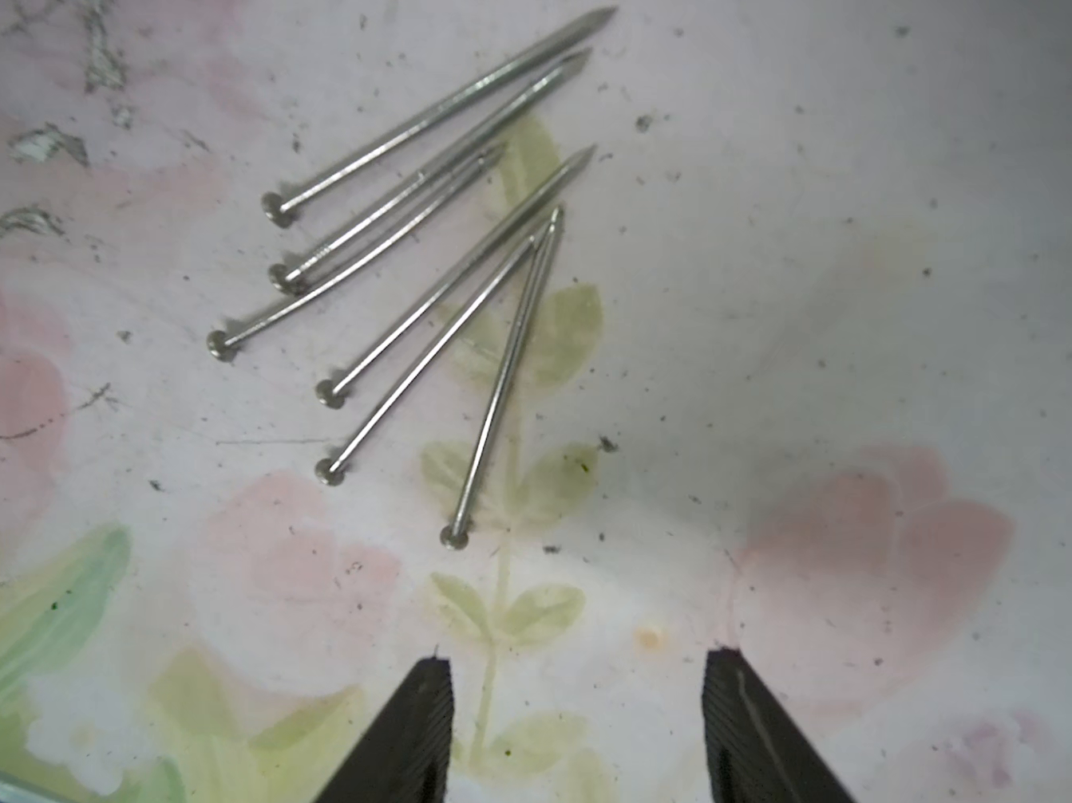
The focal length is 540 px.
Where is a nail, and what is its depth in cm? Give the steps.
Position in the image: (279, 207)
Edge pixels: (266, 215), (605, 23)
Apparent span = sqrt((605 - 266)^2 + (215 - 23)^2) = 390 px
Physical span: about 7.5 cm
Depth = focal length * physical span / apparent span = 540 * 7.5 / 390 = 10.4 cm
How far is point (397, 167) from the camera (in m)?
0.11
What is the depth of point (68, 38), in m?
0.11
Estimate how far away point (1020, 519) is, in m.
0.12
